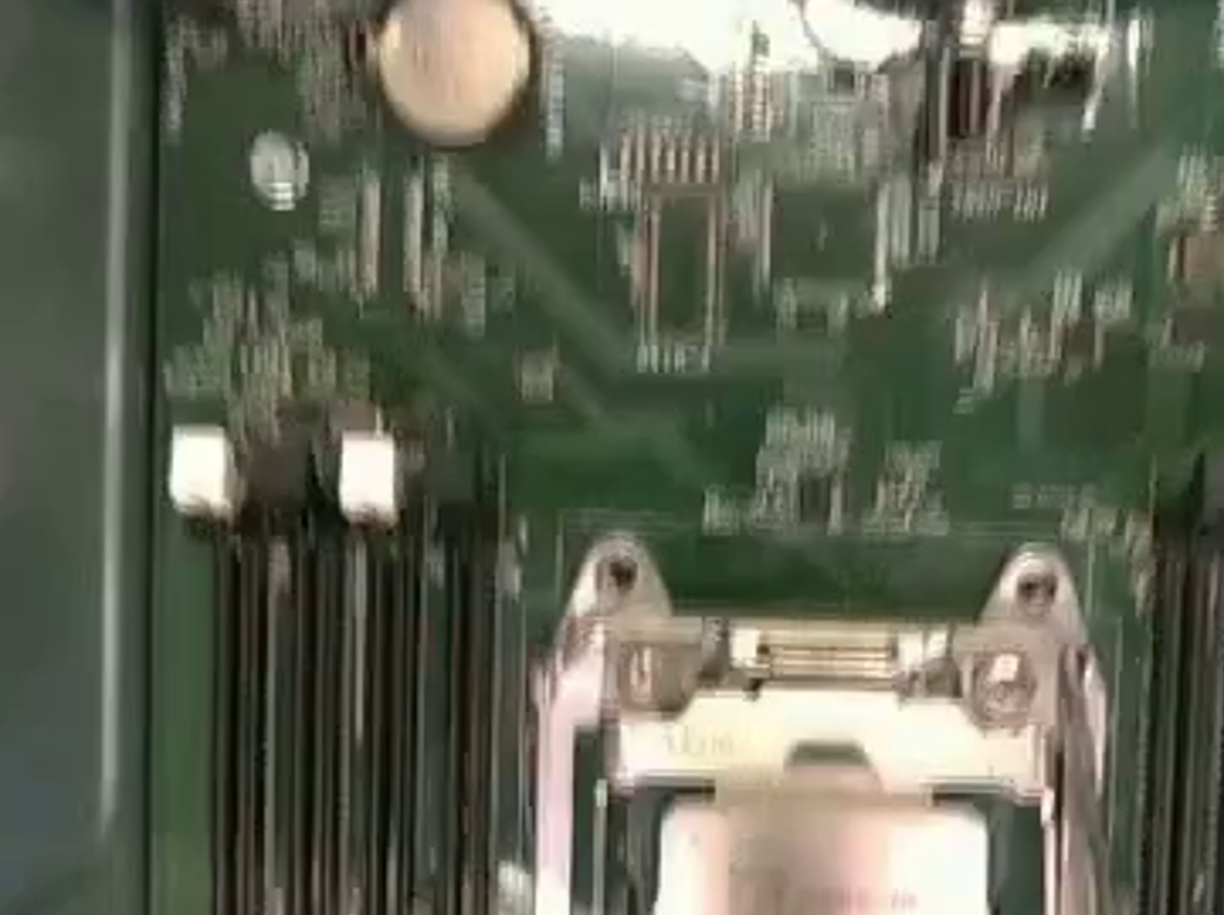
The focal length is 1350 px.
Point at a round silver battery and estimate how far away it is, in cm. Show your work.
Location: (452, 52)
Edge pixels: (383, 24), (519, 92)
Span in pixels = √((519 - 383)² + (92 - 24)²) = 152 px
True span ≈ 2.0 cm
Distance from the camera = focal length · true span / span in pixels = 1350 · 2.0 / 152 = 17.8 cm
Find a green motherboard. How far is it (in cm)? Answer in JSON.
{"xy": [808, 245], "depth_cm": 18.1}
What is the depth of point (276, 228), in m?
0.181
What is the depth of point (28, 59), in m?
0.152
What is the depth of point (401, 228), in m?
0.181
